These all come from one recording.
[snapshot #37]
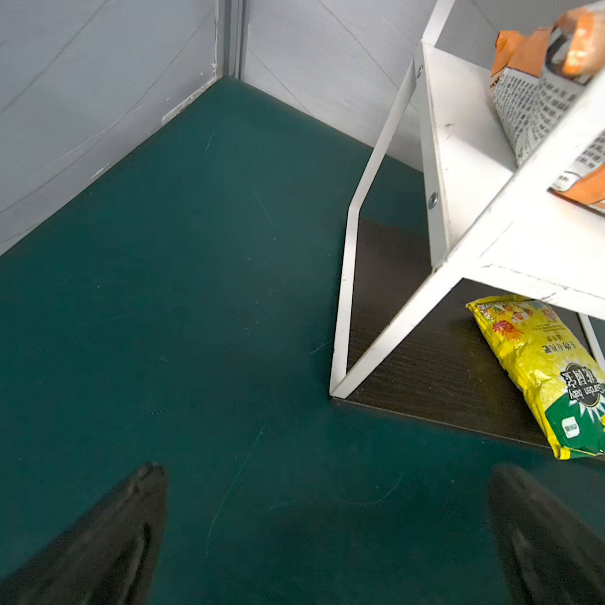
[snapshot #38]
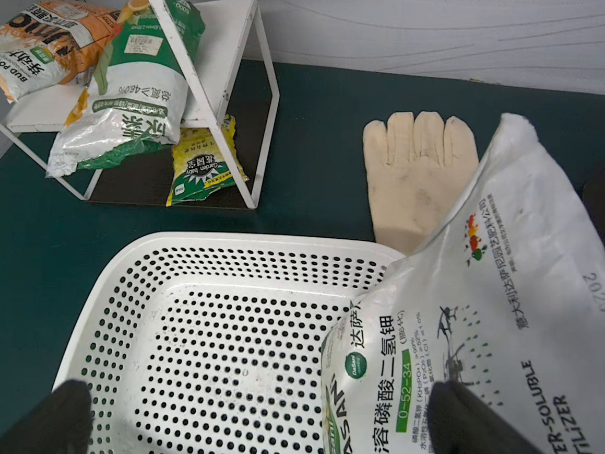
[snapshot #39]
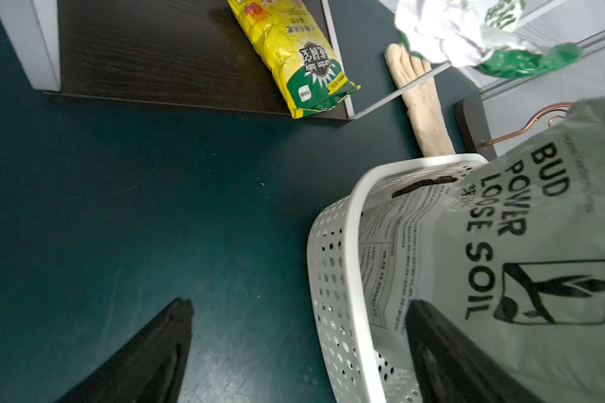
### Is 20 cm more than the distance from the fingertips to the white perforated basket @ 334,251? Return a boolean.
True

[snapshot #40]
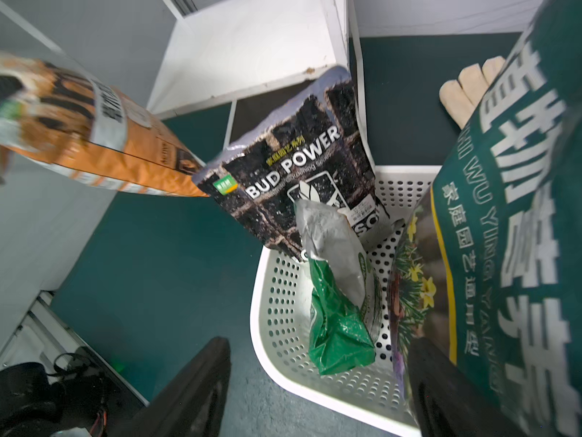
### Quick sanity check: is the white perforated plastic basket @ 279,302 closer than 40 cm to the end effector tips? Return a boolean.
True

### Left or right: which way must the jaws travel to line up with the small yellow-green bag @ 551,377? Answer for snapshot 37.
right

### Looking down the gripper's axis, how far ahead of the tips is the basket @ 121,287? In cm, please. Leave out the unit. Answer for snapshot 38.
26.1

